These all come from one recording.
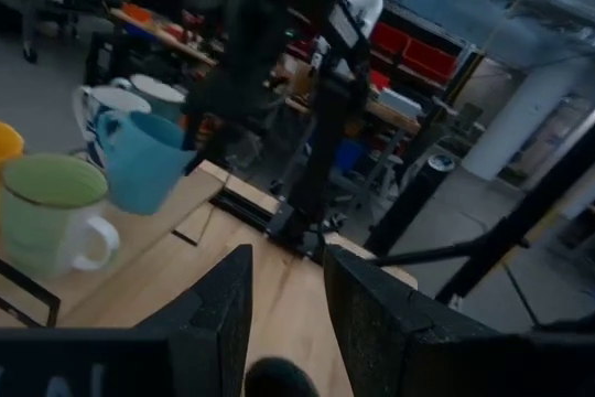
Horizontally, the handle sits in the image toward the left.
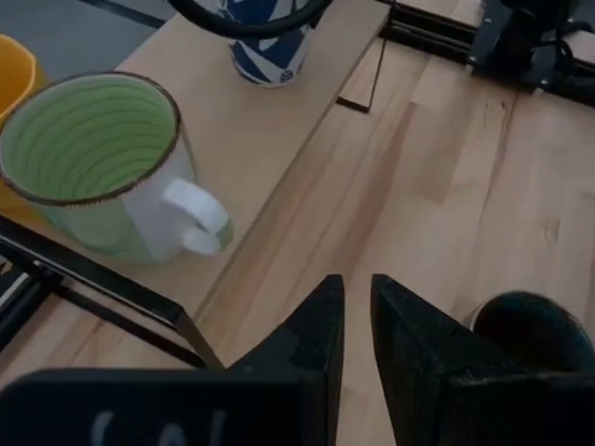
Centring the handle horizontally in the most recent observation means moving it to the right.
